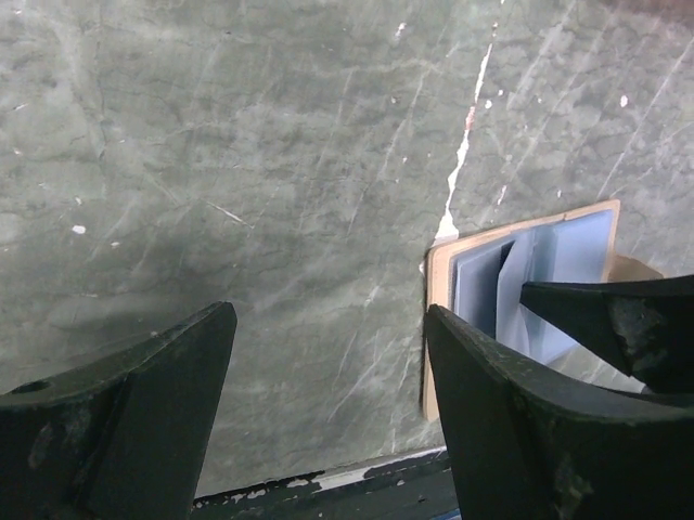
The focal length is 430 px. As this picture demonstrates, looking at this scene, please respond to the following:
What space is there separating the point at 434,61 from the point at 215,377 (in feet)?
0.49

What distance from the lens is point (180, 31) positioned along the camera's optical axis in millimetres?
128

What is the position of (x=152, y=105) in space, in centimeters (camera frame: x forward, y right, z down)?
(13.0, -6.0, -4.9)

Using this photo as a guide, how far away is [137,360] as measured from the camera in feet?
0.29

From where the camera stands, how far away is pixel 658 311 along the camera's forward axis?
7.50 inches

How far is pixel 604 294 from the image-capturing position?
0.676ft

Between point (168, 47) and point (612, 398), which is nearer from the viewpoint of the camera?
point (612, 398)

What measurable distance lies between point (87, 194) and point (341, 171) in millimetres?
89

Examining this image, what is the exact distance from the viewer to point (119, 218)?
5.35 inches

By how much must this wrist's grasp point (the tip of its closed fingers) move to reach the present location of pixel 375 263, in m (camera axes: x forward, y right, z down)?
(0.044, 0.012, -0.018)

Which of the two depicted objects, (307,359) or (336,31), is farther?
(307,359)

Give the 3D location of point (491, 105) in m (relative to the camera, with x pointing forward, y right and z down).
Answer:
(0.198, 0.068, -0.074)

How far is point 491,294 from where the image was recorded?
236 mm

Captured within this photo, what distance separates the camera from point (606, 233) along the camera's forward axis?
279 mm

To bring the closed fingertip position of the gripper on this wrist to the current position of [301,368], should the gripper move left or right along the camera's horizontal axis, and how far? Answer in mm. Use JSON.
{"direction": "left", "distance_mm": 21}

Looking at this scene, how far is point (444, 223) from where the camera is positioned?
207mm

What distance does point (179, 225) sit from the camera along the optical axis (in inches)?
5.75

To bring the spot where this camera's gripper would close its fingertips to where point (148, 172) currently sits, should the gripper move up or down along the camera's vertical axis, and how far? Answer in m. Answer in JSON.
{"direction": "up", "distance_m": 0.048}

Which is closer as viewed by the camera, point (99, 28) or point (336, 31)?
point (99, 28)

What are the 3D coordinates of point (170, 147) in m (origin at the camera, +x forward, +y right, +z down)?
(0.137, -0.057, -0.037)

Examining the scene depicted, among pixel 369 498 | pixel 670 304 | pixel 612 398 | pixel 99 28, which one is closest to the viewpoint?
pixel 612 398

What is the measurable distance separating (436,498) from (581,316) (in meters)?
0.15

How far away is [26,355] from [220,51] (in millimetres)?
116

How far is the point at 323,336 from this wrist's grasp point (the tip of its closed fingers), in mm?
47

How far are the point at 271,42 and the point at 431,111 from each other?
74mm

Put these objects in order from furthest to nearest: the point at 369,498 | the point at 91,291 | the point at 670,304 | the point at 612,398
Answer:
the point at 369,498
the point at 670,304
the point at 91,291
the point at 612,398
